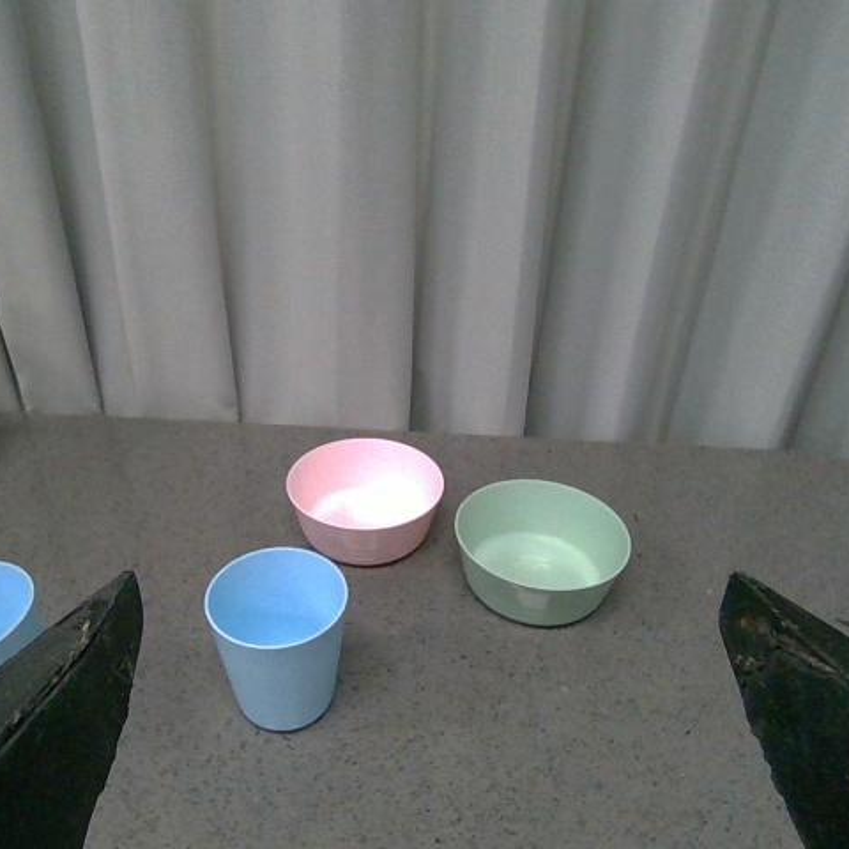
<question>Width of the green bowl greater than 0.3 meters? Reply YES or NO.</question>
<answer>NO</answer>
